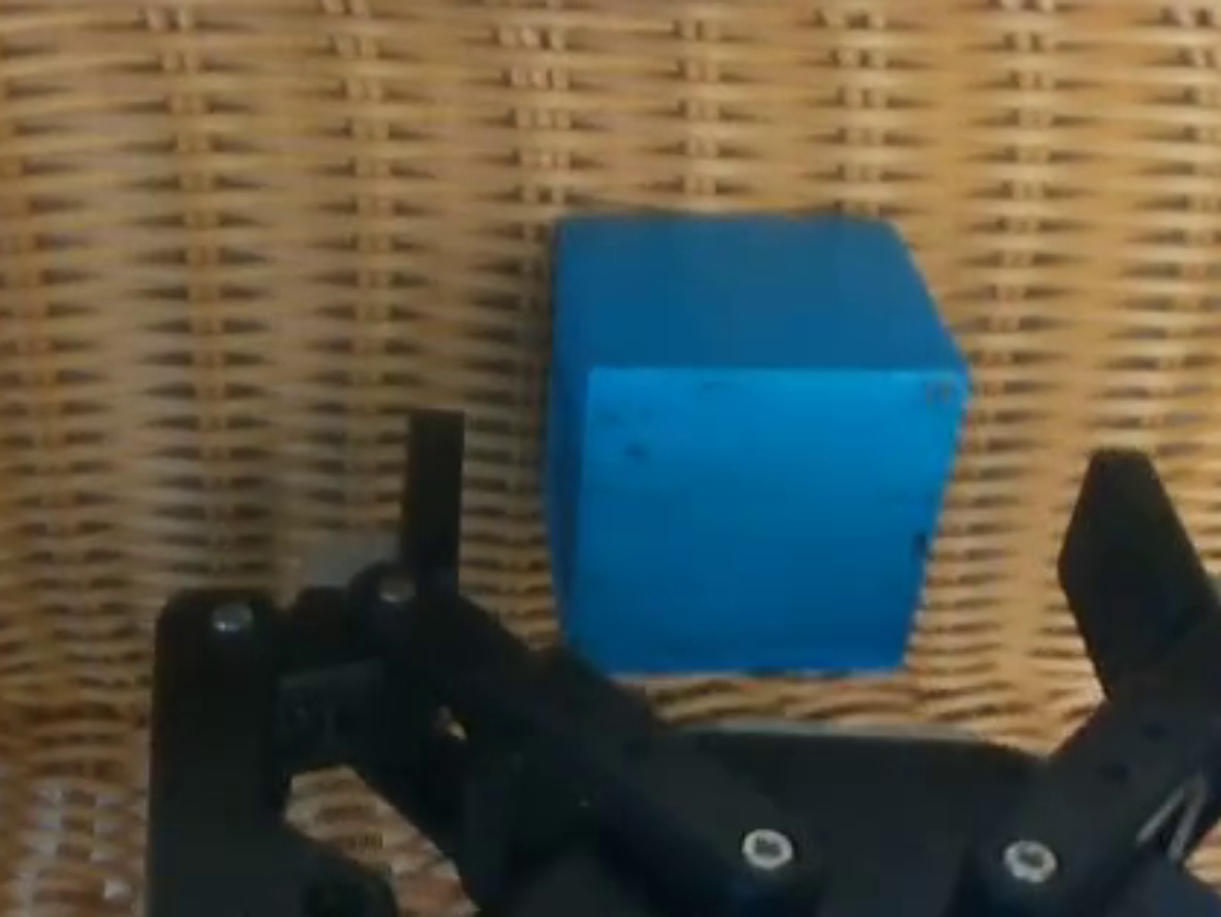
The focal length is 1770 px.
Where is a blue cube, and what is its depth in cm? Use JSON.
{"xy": [758, 398], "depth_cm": 23.5}
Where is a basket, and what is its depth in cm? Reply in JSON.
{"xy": [42, 311], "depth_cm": 27.0}
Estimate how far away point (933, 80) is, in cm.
26.3
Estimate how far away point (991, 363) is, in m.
0.293
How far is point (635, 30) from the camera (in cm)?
25.4
